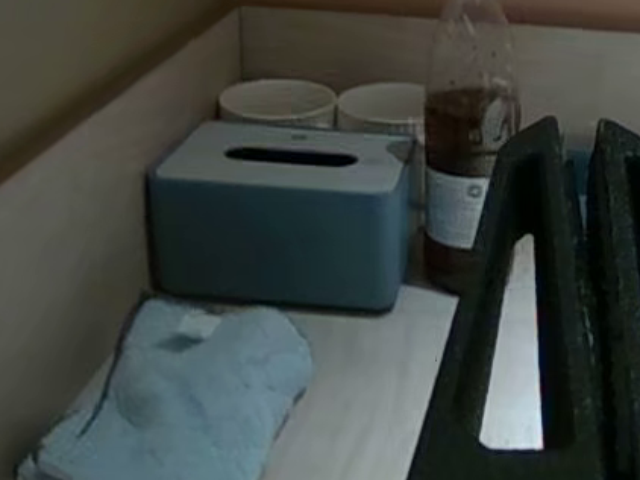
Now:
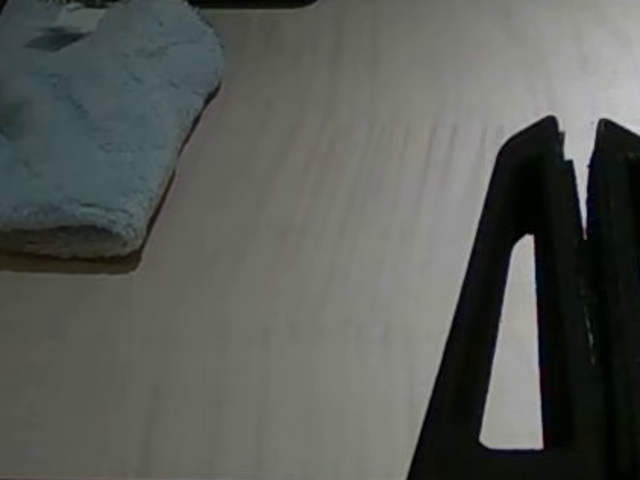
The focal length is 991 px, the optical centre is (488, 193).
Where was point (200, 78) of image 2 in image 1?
[293, 382]
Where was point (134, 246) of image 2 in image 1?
out of view
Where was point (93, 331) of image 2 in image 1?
out of view
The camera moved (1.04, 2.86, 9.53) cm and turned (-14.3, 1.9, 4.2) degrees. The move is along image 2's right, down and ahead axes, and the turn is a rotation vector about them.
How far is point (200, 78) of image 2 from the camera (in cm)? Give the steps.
In image 1: (293, 382)
Lens distortion: small
Without the rotation = (293, 382) rotated by (14.3, -1.9, -4.2) degrees = (267, 148)
Shift in y = 148 - 78 = 70 px
Pixels from centre = 148 - 193 = -45 px
Depth = (focal length * move down - pixels from centre * move ahead) / shift = (991 * 2.86 - (-45) * 9.53) / 70 = (2834.26 - (-428.85)) / 70 = 3263.11 / 70 = 46.6 cm
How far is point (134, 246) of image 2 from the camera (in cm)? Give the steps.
In image 1: out of view, so can't triangulate
Estimated depth: about 38.8 cm
